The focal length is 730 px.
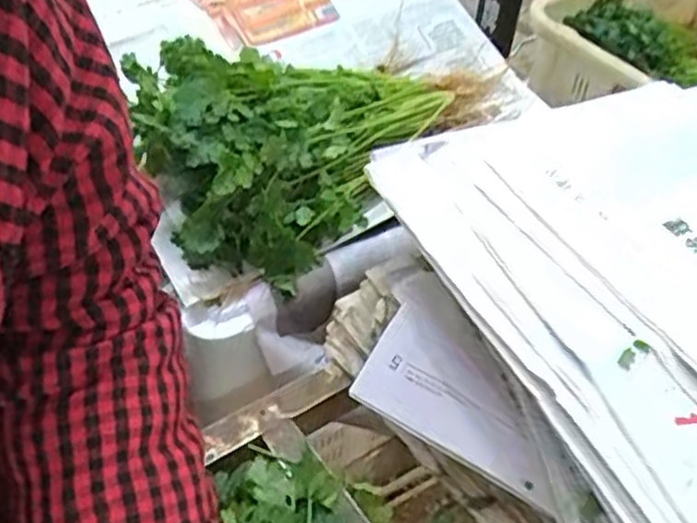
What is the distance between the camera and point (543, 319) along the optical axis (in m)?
0.388

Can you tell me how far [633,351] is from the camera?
367 millimetres

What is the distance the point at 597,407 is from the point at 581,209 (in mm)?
137

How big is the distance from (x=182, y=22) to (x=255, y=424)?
0.415 meters

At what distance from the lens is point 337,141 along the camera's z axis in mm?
595

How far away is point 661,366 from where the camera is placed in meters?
0.362

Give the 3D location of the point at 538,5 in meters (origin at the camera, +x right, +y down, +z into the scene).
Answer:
(0.289, -0.390, 1.105)

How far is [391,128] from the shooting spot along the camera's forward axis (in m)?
0.648

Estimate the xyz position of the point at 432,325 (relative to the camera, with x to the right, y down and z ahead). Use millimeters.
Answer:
(56, 43, 485)

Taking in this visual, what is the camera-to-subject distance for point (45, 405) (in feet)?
1.153

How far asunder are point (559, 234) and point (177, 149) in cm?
28.2

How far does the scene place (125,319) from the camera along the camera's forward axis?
1.212ft

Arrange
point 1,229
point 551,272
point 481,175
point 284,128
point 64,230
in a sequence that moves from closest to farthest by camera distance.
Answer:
point 1,229
point 64,230
point 551,272
point 481,175
point 284,128

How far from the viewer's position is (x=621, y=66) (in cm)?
97.5

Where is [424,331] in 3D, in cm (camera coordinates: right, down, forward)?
(5.0, 4.6, 48.2)

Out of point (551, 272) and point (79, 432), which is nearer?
point (79, 432)

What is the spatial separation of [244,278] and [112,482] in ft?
0.799

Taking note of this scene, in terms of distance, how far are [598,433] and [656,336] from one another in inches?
2.54

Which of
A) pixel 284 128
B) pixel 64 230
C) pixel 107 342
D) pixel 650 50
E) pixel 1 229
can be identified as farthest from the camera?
pixel 650 50

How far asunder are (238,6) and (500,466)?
1.663 ft

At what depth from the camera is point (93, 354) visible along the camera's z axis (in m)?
0.358

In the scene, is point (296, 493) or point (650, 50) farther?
point (650, 50)

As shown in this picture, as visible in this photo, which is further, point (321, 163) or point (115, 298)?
point (321, 163)
